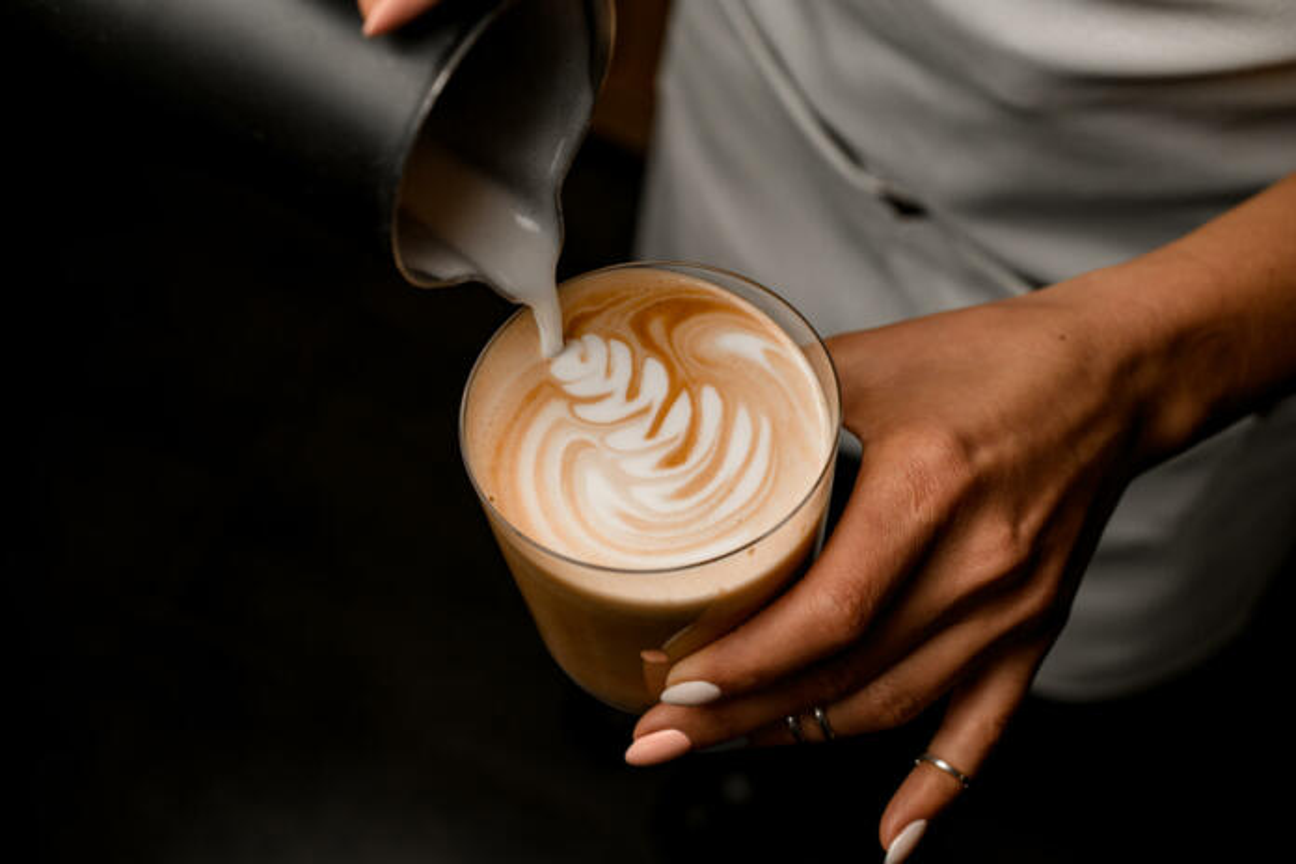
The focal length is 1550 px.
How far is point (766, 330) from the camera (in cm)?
37.3
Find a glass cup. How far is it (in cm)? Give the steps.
Pixel: (673, 598)
Opposite edges: (576, 680), (807, 323)
Size in pixels = sqrt((807 - 576)**2 + (680 - 323)**2) = 425 px
Actual size ~ 9.3 cm
Distance = focal length * actual size / size in pixels = 1550 * 9.3 / 425 = 33.9 cm
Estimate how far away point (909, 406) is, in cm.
34.4
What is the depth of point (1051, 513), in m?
0.352
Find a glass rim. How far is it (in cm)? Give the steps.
Pixel: (693, 563)
Opposite edges: (470, 481), (831, 362)
Size in pixels = sqrt((831 - 470)**2 + (481 - 362)**2) = 380 px
Actual size ~ 8.4 cm
Distance = focal length * actual size / size in pixels = 1550 * 8.4 / 380 = 34.3 cm
